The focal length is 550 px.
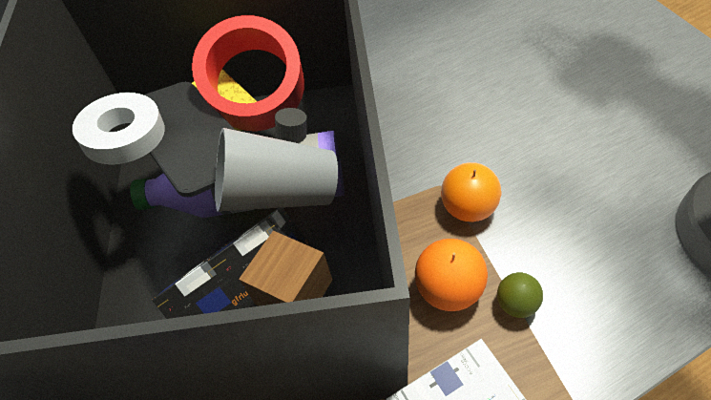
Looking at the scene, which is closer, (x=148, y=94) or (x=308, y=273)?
(x=308, y=273)

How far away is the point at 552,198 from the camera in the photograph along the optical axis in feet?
1.964

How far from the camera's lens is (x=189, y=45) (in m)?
0.634

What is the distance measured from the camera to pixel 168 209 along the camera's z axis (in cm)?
62.4

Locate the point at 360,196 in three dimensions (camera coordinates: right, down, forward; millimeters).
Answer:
(6, -4, 615)

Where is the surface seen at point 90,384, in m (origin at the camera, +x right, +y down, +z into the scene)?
(-0.174, 0.121, 0.370)

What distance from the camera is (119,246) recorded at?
60.1cm

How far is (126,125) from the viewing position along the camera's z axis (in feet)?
2.280

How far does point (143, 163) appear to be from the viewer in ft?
2.174

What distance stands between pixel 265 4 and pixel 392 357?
0.401 m

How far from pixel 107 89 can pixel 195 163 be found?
25.0 cm

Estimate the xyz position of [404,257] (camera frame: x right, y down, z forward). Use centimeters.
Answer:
(5.1, 6.0, 57.2)

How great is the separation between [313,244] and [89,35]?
0.334 m

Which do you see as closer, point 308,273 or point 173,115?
point 308,273

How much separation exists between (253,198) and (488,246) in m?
0.267

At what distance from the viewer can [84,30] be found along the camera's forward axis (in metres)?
0.604

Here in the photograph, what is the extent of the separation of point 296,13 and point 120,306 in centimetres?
35.9

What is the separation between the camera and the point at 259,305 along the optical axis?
0.428m

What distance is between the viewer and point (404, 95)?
0.698m

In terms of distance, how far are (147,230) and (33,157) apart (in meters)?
0.151
